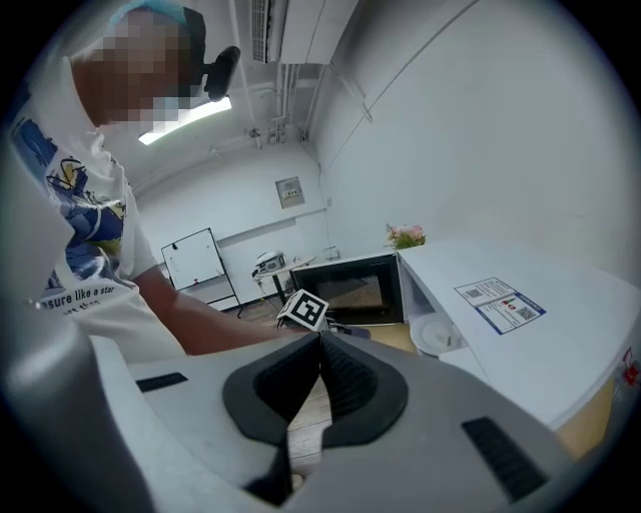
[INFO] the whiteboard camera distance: 2.4 metres.
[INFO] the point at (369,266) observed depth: 0.4 metres.
